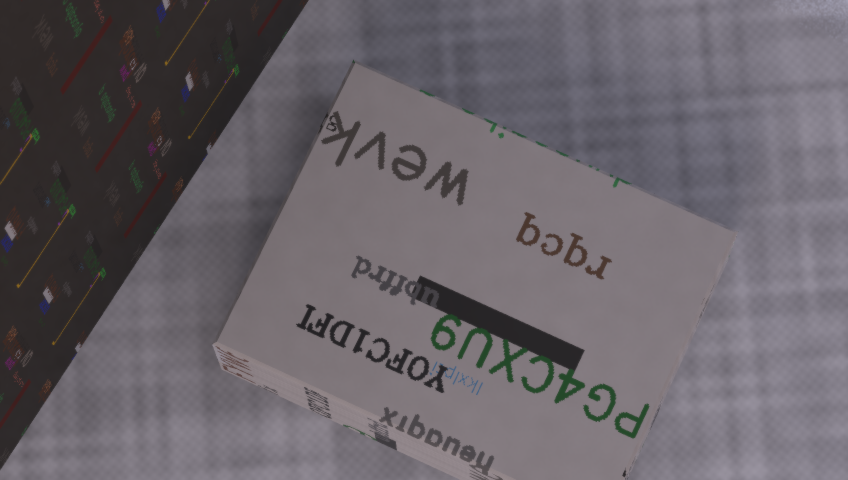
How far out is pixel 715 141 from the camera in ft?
2.278

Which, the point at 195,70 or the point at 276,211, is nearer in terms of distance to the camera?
the point at 195,70

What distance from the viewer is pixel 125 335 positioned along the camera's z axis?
685 millimetres

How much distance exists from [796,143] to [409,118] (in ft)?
0.302

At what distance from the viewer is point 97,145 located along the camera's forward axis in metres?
0.603

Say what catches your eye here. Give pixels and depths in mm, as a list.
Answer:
- box (471, 292): 657 mm

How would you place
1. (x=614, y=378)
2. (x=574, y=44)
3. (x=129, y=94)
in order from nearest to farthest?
(x=129, y=94) < (x=614, y=378) < (x=574, y=44)

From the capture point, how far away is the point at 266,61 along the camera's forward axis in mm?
697

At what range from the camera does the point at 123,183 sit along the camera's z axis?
63.8 cm

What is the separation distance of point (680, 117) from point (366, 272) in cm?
8.7

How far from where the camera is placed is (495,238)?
66.0 centimetres

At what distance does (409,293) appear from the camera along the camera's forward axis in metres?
0.657

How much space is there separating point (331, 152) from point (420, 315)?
0.135 feet

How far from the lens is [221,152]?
27.36 inches

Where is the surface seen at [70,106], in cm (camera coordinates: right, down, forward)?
(-6.6, -2.5, 57.0)

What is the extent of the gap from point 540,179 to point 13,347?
12.0 cm

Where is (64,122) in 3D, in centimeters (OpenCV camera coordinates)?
(-6.7, -2.2, 57.2)

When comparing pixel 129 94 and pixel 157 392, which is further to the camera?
pixel 157 392
